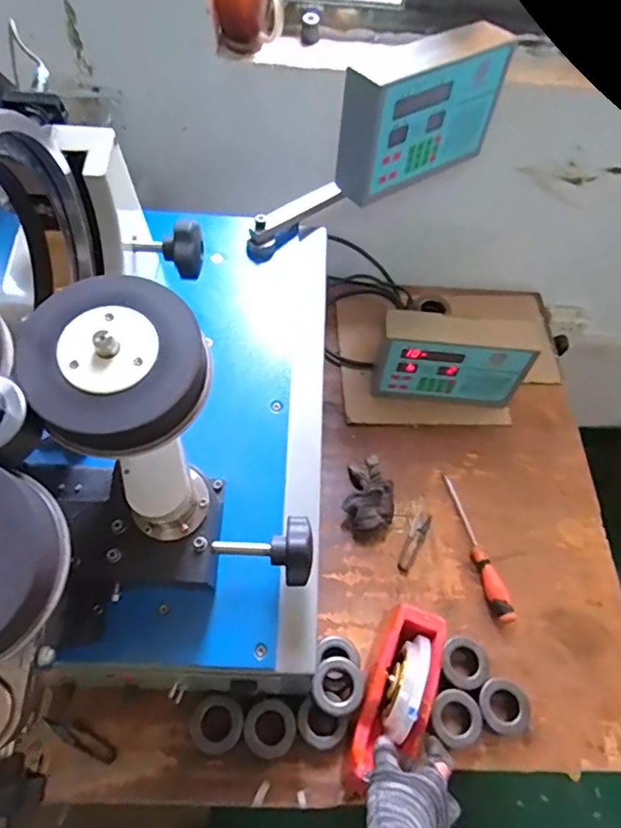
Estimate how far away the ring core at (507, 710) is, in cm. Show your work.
Opposite edges: (504, 679), (504, 736)
True size across the line of sight ≈ 7.1 cm
Apparent size = 736 - 679 = 57 px
Focal length ≈ 540 px
Distance from the camera = focal length * true size / apparent size = 540 * 7.1 / 57 = 67.3 cm
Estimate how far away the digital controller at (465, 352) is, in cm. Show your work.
Opposite edges: (379, 348), (534, 364)
True size across the line of sight ≈ 24.5 cm
Apparent size = sqrt((534 - 379)^2 + (364 - 348)^2) = 156 px
Distance from the camera = focal length * true size / apparent size = 540 * 24.5 / 156 = 84.8 cm
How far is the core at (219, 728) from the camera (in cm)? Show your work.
Opposite edges: (216, 694), (216, 755)
True size across the line of sight ≈ 7.3 cm
Apparent size = 755 - 694 = 61 px
Distance from the camera = focal length * true size / apparent size = 540 * 7.3 / 61 = 64.6 cm
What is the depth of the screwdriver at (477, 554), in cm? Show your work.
Opposite edges: (442, 474), (510, 623)
True size across the line of sight ≈ 23.6 cm
Apparent size = sqrt((510 - 442)^2 + (623 - 474)^2) = 164 px
Distance from the camera = focal length * true size / apparent size = 540 * 23.6 / 164 = 77.7 cm
